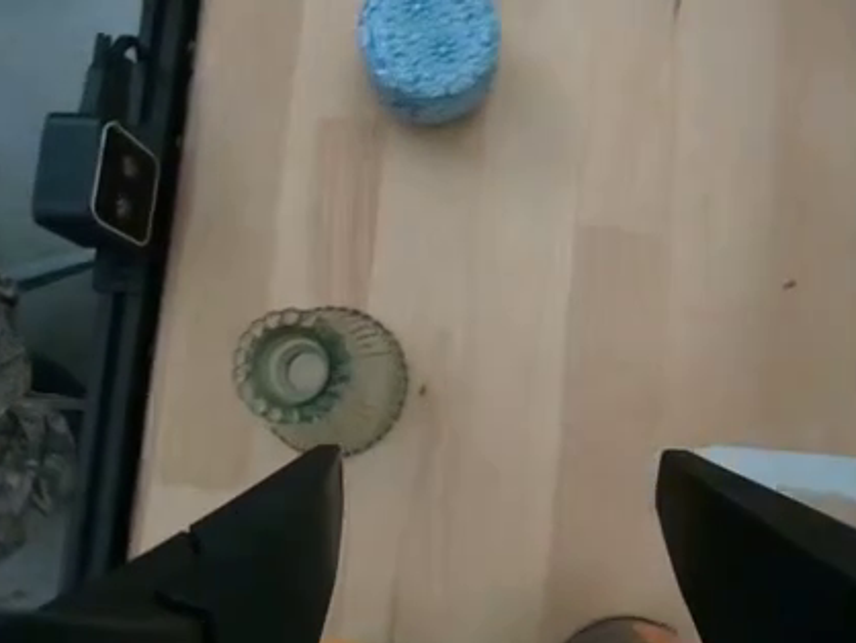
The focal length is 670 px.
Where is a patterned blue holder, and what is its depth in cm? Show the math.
Position in the image: (429, 39)
Endpoints: (365, 62), (496, 62)
Size in the image = 496 - 365 = 131 px
Real size: about 5.6 cm
Depth = focal length * real size / size in the image = 670 * 5.6 / 131 = 28.6 cm
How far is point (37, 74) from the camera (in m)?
1.211
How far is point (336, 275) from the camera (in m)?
0.312
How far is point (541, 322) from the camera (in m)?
0.310
